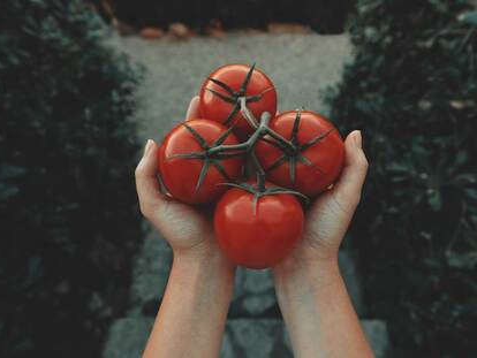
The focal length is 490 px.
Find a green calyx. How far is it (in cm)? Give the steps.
Position in the image: (266, 191)
Edges: (224, 183), (309, 199)
Size in pixels = sqrt((309 - 224)^2 + (199 - 183)^2) = 86 px
Actual size: about 6.7 cm
Depth = focal length * actual size / size in pixels = 490 * 6.7 / 86 = 38.2 cm
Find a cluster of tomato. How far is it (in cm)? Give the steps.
Position in the image: (251, 164)
Edges: (221, 67), (281, 258)
Size in pixels = sqrt((281 - 221)^2 + (258 - 67)^2) = 200 px
Actual size: about 16.3 cm
Depth = focal length * actual size / size in pixels = 490 * 16.3 / 200 = 39.9 cm
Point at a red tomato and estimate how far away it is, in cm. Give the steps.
Position in the image: (257, 227)
Edges: (214, 226), (303, 227)
Size in pixels = sqrt((303 - 214)^2 + (227 - 226)^2) = 89 px
Actual size: about 6.8 cm
Depth = focal length * actual size / size in pixels = 490 * 6.8 / 89 = 37.4 cm
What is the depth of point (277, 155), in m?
0.406
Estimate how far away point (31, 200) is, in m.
0.605
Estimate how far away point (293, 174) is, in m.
0.398
